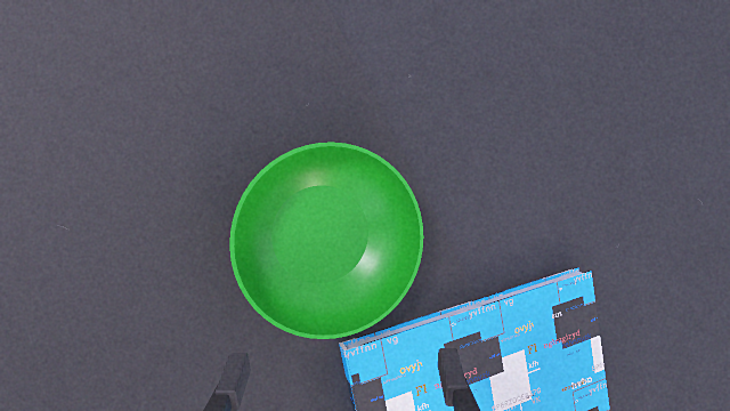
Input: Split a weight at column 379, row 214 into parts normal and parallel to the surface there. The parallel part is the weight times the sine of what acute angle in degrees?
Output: 34
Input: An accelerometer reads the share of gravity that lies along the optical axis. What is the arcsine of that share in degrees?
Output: 72
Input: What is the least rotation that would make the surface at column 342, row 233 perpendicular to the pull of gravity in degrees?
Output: 0
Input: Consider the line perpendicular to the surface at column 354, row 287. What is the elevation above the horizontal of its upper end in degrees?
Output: 55
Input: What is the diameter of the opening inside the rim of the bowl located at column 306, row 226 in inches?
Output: 3.4
